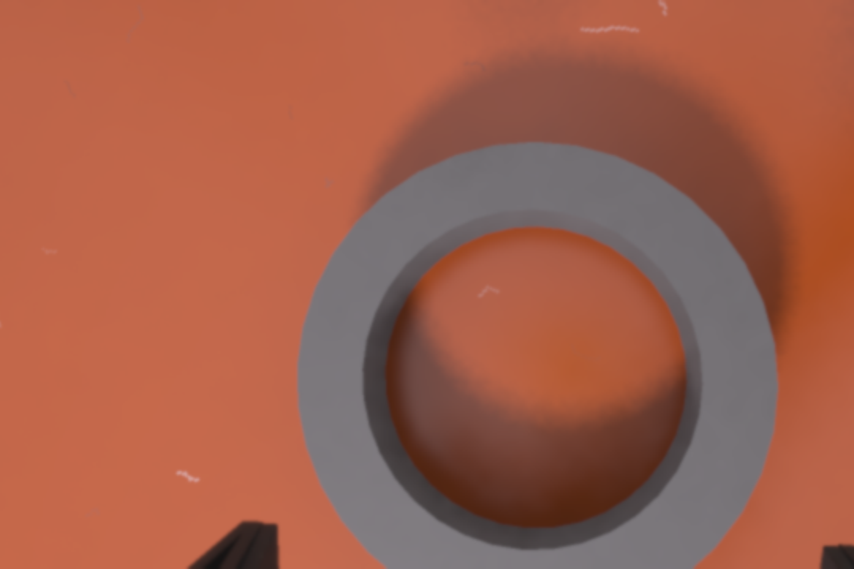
[request] Follow the gripper's pointing line: does it get within 0.02 m of the roll of tape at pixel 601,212? (yes/no)
[reply] No.
[request] How far do the fingertips need to slide left or right to match up with the spot at pixel 843,419?
[reply] Right by 0.077 m.
[request] Report the distance the roll of tape lies ahead of the fingertips along the gripper's heading.
[reply] 0.079 m.
[request] The gripper needs to line up with the spot at pixel 100,432; what side-to-side move does that take?
[reply] Left by 0.112 m.
[request] How far is it, along the gripper's heading, from the fingertips to the spot at pixel 170,57?
[reply] 0.130 m.
[request] What distance along the pointing axis separates the jaws from the spot at pixel 100,432?
[reply] 0.096 m.
[request] Say whether the arm needs to shift left or right to align with the spot at pixel 170,57.
[reply] Left.
